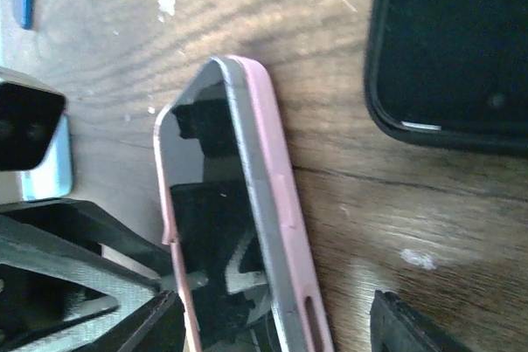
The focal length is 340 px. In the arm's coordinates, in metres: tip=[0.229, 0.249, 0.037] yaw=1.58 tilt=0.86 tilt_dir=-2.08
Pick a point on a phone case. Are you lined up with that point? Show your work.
Phone case: pixel (297, 307)
Where the gripper would land, going straight down: (294, 305)
Offset right in the picture ≈ 0.001 m
Offset up in the picture ≈ -0.001 m
Picture right, in the arm's axes = (cos(yaw), sin(yaw)) = (cos(1.58), sin(1.58)) = (-0.009, 1.000)
Picture up, in the arm's axes = (-sin(yaw), cos(yaw)) = (-1.000, -0.009)
Move = offset right × picture right + offset up × picture up = 0.001 × (-0.009, 1.000) + (-0.001) × (-1.000, -0.009) = (0.001, 0.001) m
New position = tip + move = (0.229, 0.249) + (0.001, 0.001) = (0.230, 0.250) m
Length of the move = √(0.001² + 0.001²) = 0.001 m
Lined up (within 0.02 m)? 0.001 < 0.02, so yes
